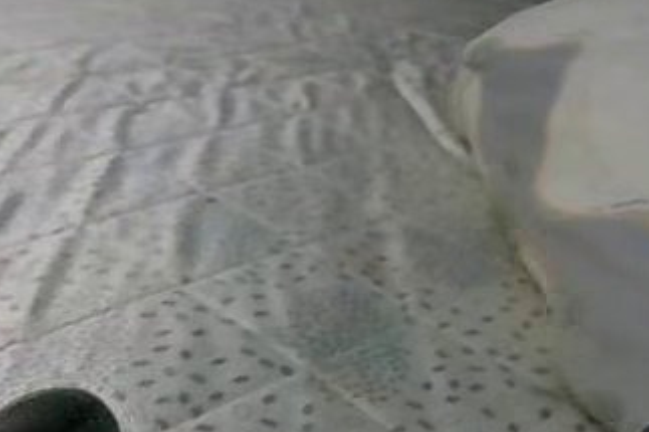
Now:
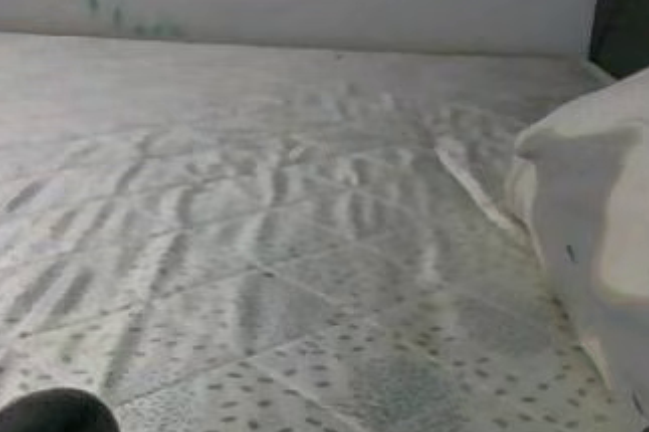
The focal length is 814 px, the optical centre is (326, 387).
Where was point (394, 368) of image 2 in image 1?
[336, 298]
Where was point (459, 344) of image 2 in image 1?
[404, 275]
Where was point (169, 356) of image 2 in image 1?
[101, 283]
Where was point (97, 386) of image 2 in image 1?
[23, 314]
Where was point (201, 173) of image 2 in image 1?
[144, 93]
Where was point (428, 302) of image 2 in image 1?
[375, 231]
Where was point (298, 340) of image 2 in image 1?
[237, 268]
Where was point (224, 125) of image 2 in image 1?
[169, 43]
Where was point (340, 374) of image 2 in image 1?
[279, 304]
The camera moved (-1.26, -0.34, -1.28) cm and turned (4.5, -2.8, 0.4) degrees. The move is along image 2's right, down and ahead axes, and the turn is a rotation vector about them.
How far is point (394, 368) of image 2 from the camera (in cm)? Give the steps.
In image 1: (336, 298)
Lens distortion: small
Without the rotation = (336, 298) rotated by (-4.5, 2.8, -0.4) degrees = (375, 362)
Shift in x = 375 − 394 = -19 px
Pixels from centre = 375 − 326 = 49 px
Depth = (focal length × move right − pixels from centre × move ahead) / shift = (814 × (-1.26) − 49 × (-1.28)) / (-19) = (-1025.64 − (-62.72)) / (-19) = -962.92 / (-19) = 50.7 cm
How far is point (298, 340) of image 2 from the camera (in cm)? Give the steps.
In image 1: (237, 268)
Lens distortion: small
Without the rotation = (237, 268) rotated by (-4.5, 2.8, -0.4) degrees = (277, 334)
Shift in x = 277 − 298 = -21 px
Pixels from centre = 277 − 326 = -49 px
Depth = (focal length × move right − pixels from centre × move ahead) / shift = (814 × (-1.26) − (-49) × (-1.28)) / (-21) = (-1025.64 − 62.72) / (-21) = -1088.36 / (-21) = 51.8 cm
